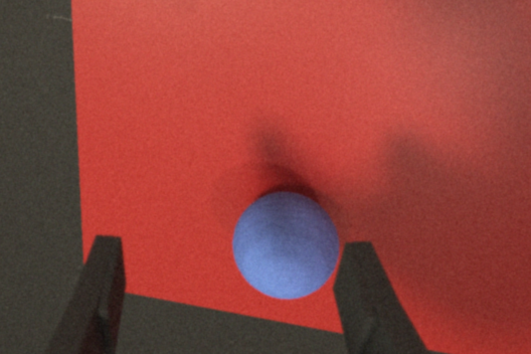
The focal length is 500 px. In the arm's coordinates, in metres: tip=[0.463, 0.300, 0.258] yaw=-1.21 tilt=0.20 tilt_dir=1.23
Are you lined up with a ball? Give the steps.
Ball: pixel (285, 245)
Going straight down, the gripper lands at: (262, 77)
Error right in the picture ≈ 0.023 m
Error up in the picture ≈ -0.073 m
Picture right, in the arm's axes = (cos(yaw), sin(yaw)) = (cos(-1.21), sin(-1.21)) = (0.353, -0.936)
Picture up, in the arm's axes = (-sin(yaw), cos(yaw)) = (0.936, 0.353)
Move = error right × picture right + error up × picture up = 0.023 × (0.353, -0.936) + (-0.073) × (0.936, 0.353) = (-0.060, -0.047) m
New position = tip + move = (0.463, 0.300) + (-0.060, -0.047) = (0.403, 0.253) m
Length of the move = √((-0.060)² + (-0.047)²) = 0.076 m
Lined up (within 0.02 m)? 0.076 ≥ 0.02, so no
